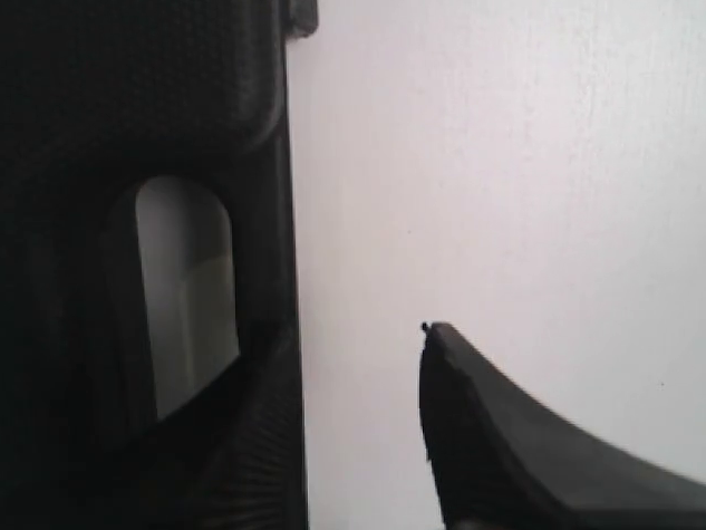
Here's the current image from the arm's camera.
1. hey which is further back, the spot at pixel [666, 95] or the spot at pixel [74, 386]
spot at pixel [666, 95]
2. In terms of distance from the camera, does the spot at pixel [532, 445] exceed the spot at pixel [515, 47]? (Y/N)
N
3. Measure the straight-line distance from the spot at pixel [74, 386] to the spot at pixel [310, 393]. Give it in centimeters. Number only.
7.5
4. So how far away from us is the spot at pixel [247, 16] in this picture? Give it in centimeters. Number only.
8.5
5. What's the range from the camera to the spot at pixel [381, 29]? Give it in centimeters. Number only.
13.6
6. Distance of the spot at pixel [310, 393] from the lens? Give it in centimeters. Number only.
16.0
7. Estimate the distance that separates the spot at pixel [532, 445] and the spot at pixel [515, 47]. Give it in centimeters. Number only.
10.8
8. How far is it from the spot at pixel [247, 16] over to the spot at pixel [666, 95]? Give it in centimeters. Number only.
12.3
